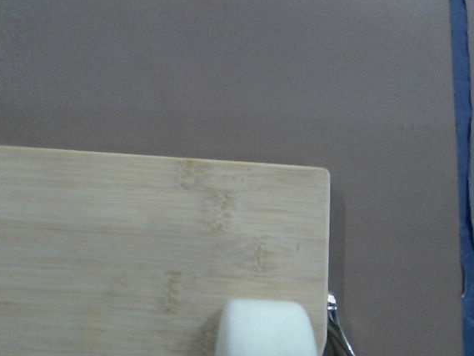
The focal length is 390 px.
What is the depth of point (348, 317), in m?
0.190
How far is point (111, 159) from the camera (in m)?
0.185
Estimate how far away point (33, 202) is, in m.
0.182
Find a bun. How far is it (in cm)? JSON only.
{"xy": [266, 334], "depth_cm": 14.4}
